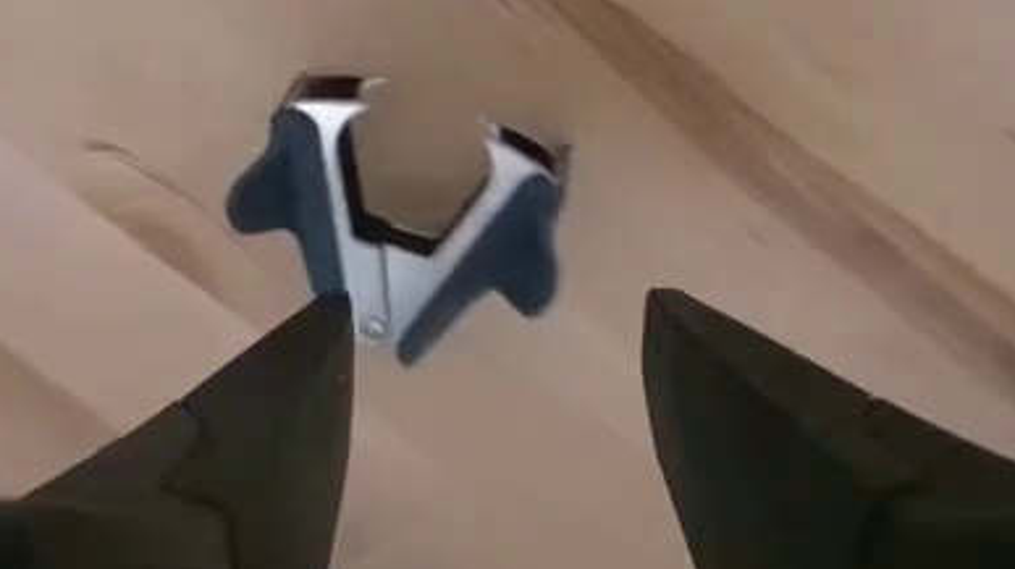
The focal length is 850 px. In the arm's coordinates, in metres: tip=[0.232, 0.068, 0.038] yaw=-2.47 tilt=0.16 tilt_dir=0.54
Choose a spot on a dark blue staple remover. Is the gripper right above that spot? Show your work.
Dark blue staple remover: at (407, 242)
Going straight down, the gripper lands at: (521, 238)
Error right in the image ≈ -0.019 m
Error up in the image ≈ -0.005 m
Image right, in the arm's axes = (cos(yaw), sin(yaw)) = (cos(-2.47), sin(-2.47)) = (-0.783, -0.622)
Image up, in the arm's axes = (-sin(yaw), cos(yaw)) = (0.622, -0.783)
Move = error right × image right + error up × image up = -0.019 × (-0.783, -0.622) + (-0.005) × (0.622, -0.783) = (0.012, 0.016) m
Goal = tip + move = (0.232, 0.068) + (0.012, 0.016) = (0.244, 0.084) m
Distance to move = √(0.012² + 0.016²) = 0.02000 m
Lined up (within 0.02 m)? 0.02000 ≥ 0.02, so no
